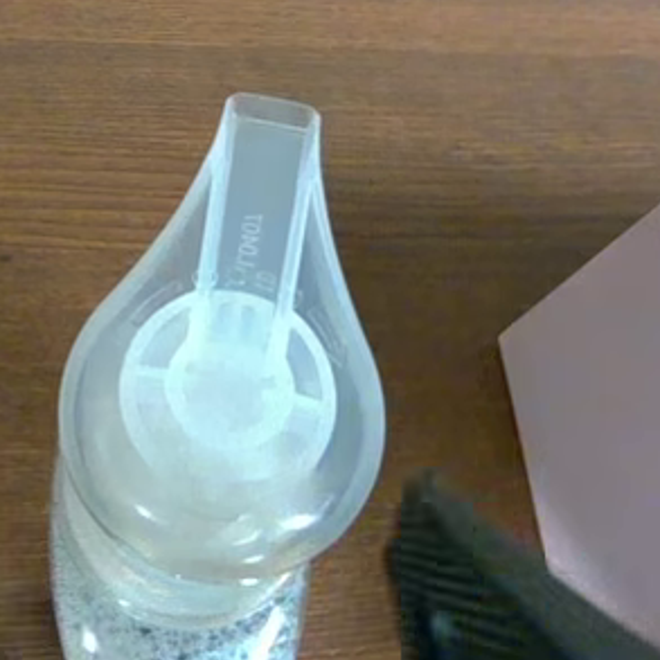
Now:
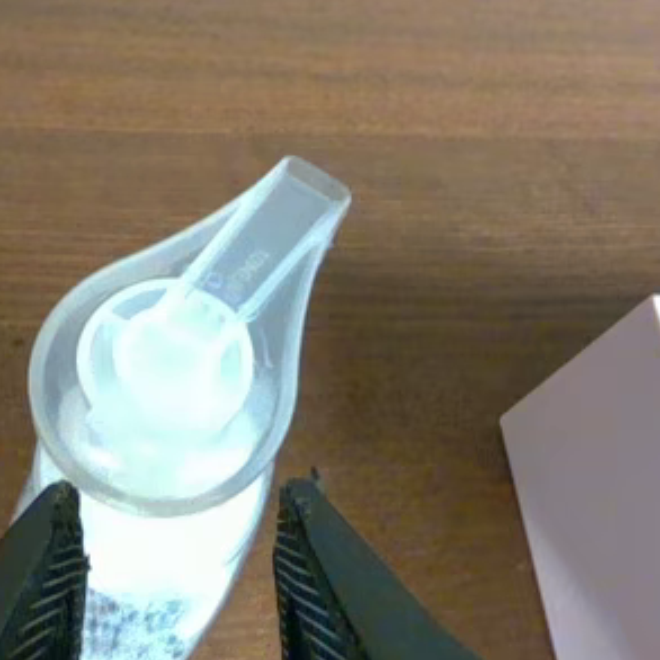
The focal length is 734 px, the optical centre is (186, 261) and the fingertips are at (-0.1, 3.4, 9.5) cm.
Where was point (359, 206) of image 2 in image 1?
[359, 122]
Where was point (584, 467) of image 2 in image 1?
[587, 382]
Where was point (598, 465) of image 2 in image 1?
[602, 380]
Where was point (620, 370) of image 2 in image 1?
[632, 283]
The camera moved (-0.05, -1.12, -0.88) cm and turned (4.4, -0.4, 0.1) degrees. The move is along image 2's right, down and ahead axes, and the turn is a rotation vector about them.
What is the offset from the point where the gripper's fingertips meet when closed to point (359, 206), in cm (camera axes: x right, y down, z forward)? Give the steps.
Same point in image 1: (359, 122)
Lens distortion: small
With the camera's turn undone = (359, 122) rotated by (-4.4, 0.4, -0.1) degrees = (362, 179)
Parallax in y = 179 - 206 = -27 px
Pixels from centre = 179 - 261 = -82 px
Depth = (focal length * move down - pixels from centre * move ahead) / parallax = (734 * (-1.12) - (-82) * (-0.88)) / (-27) = (-822.08 - 72.16) / (-27) = -894.24 / (-27) = 33.1 cm
Right of the camera = (x - centre x) * depth / focal length = (359 - 186) * 33.1 / 734 = 7.8 cm
Down from the camera = (y - centre y) * depth / focal length = (206 - 261) * 33.1 / 734 = -2.5 cm
Offset = (right, down, depth) - fingertips = (7.8, -2.5, 33.1) - (-0.1, 3.4, 9.5) = (7.9, -5.9, 23.6) cm
If I closed now, would that point be between the fingertips? no
